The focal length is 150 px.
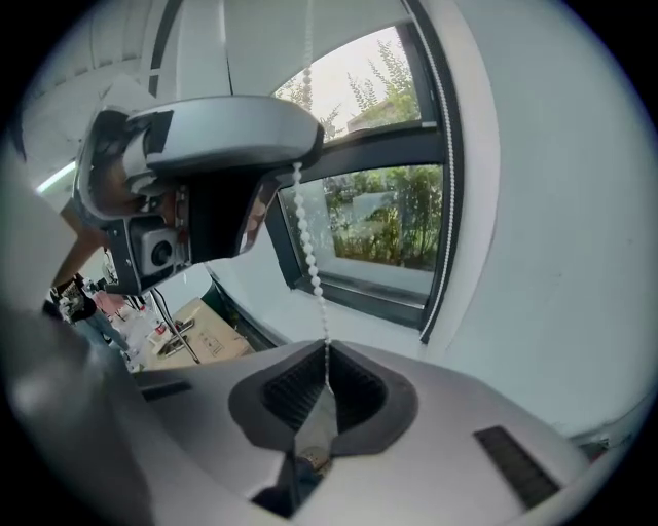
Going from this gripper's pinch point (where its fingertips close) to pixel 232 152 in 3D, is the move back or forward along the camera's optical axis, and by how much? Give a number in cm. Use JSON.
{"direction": "back", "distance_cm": 6.3}

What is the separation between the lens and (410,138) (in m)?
0.281

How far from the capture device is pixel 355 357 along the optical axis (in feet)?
0.251

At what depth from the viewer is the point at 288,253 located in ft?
2.932

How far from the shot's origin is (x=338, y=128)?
1.767 feet

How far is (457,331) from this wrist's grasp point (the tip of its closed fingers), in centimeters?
18.3

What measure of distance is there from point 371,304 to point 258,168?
70.5 centimetres

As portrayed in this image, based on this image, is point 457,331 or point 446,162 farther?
point 446,162

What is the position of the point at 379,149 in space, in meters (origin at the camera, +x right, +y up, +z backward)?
(0.124, 0.295, -0.334)

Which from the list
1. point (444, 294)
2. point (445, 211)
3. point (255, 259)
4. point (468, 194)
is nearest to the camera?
point (468, 194)

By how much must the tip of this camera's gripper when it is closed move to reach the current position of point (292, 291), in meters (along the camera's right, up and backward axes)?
(-0.238, -0.117, -0.842)

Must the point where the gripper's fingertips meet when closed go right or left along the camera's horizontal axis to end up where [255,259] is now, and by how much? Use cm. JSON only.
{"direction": "left", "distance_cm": 39.6}

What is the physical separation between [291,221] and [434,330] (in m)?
0.836

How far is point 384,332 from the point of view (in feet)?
1.952

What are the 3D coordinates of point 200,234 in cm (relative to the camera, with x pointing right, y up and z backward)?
(-9.2, 2.1, -9.0)

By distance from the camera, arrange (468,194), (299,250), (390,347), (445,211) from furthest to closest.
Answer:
(299,250), (390,347), (445,211), (468,194)

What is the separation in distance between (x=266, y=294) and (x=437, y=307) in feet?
2.820

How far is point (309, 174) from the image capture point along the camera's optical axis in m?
0.492

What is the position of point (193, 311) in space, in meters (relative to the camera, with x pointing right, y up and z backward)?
(-0.804, -0.278, -0.708)

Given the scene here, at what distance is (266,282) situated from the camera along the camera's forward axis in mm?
861

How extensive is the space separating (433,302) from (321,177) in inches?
21.04

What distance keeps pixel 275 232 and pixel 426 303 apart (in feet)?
2.693

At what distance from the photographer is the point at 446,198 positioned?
0.275 metres

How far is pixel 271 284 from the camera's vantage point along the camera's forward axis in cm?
88.3

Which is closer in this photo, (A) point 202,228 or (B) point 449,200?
(A) point 202,228

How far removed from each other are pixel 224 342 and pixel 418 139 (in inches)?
36.03
